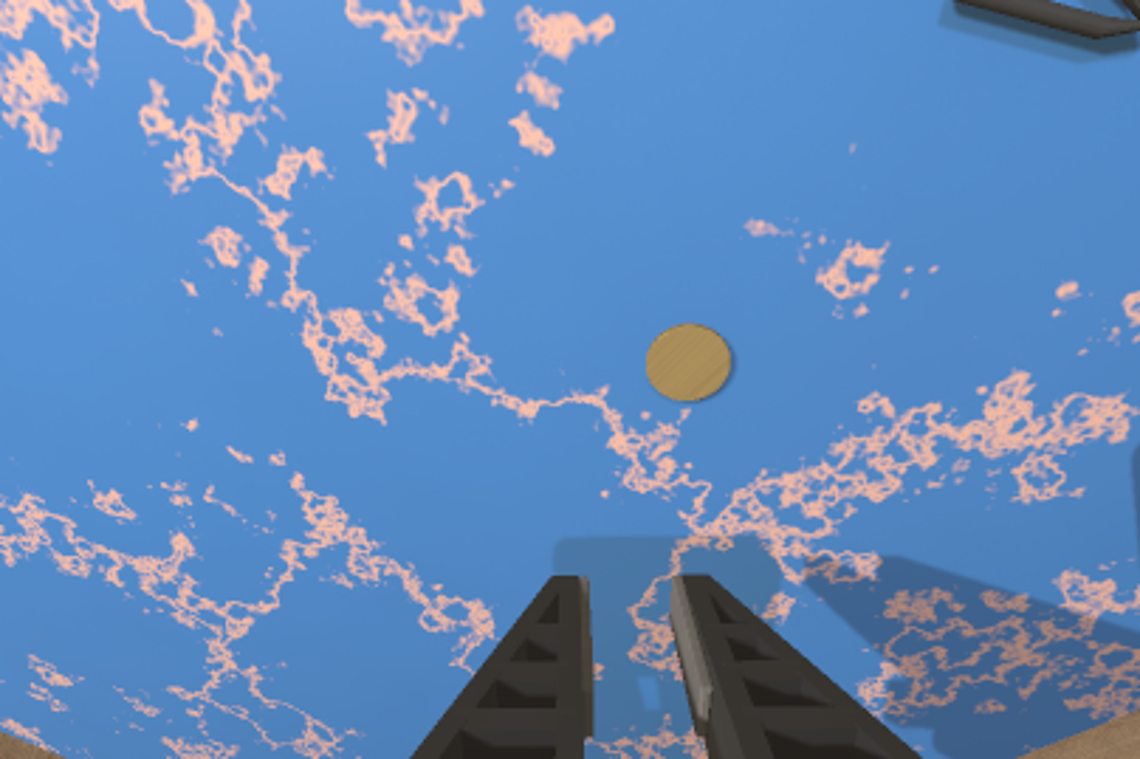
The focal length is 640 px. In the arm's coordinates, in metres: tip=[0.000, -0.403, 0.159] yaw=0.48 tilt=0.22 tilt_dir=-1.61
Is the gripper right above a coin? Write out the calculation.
Coin: pixel (687, 362)
Where the gripper would land: (636, 404)
Error right in the picture ≈ 0.011 m
Error up in the picture ≈ 0.013 m
Picture right, in the arm's axes = (cos(yaw), sin(yaw)) = (cos(0.48), sin(0.48)) = (0.887, 0.462)
Picture up, in the arm's axes = (-sin(yaw), cos(yaw)) = (-0.462, 0.887)
Move = error right · picture right + error up · picture up = 0.011 · (0.887, 0.462) + 0.013 · (-0.462, 0.887) = (0.004, 0.017) m
Goal = tip + move = (0.000, -0.403) + (0.004, 0.017) = (0.004, -0.386) m
Length of the move = √(0.004² + 0.017²) = 0.017 m
Lined up (within 0.02 m)? 0.017 < 0.02, so yes
